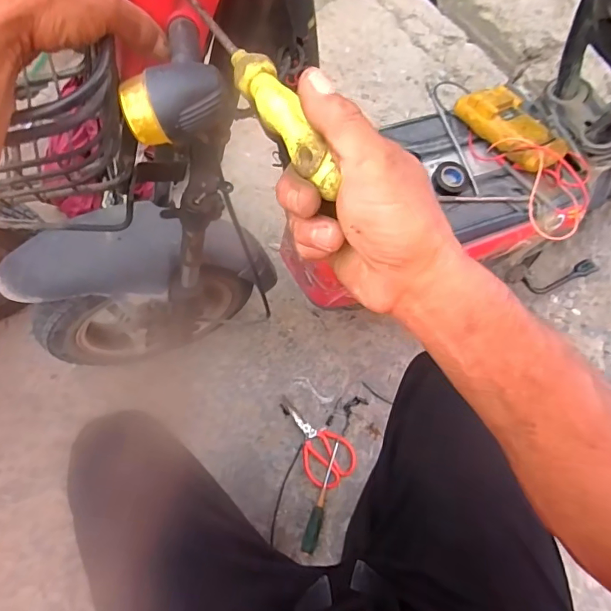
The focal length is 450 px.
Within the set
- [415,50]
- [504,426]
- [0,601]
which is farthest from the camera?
[415,50]

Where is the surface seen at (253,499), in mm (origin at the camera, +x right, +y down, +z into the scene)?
(-101, 376, 867)

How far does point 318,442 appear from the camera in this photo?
35.91 inches

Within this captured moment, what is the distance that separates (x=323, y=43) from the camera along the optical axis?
145.9cm

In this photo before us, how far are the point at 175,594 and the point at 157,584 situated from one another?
2.2 centimetres

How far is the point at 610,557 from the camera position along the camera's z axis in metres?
0.244

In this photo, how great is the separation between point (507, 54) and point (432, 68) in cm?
35.1

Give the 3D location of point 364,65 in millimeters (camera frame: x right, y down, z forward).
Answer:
(186, -757, 1422)

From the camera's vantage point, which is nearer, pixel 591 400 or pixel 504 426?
pixel 591 400

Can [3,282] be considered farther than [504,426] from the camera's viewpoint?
Yes

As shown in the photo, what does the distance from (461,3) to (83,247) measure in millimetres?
1636

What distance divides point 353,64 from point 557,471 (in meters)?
1.463

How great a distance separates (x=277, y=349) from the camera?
999 mm

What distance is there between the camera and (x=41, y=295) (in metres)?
0.587

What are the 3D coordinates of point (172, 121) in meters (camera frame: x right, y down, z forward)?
(-0.086, -0.118, 0.286)

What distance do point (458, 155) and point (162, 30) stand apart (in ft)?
1.965

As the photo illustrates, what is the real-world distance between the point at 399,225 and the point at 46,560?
0.956 m

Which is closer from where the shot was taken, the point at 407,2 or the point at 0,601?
the point at 0,601

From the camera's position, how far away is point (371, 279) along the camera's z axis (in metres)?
0.250

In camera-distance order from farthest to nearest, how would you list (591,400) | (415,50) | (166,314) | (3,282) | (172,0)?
(415,50)
(166,314)
(3,282)
(172,0)
(591,400)

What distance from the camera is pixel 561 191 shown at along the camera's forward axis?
773mm

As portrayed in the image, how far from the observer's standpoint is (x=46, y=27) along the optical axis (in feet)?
0.816

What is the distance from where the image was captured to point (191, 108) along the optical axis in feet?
0.930
